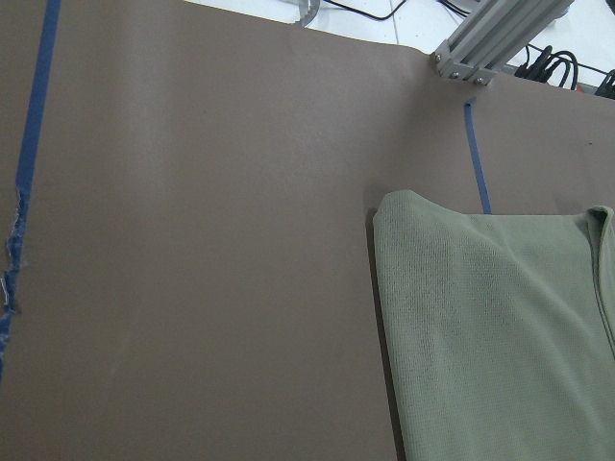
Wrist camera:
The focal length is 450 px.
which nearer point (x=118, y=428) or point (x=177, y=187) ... Point (x=118, y=428)
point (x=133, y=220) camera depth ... 12.4 inches
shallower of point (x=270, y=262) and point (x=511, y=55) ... Point (x=270, y=262)
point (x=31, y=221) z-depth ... 11.5 inches
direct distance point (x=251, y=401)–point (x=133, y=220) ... 5.9 inches
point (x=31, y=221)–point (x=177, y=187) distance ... 3.8 inches
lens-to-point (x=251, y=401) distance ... 11.9 inches
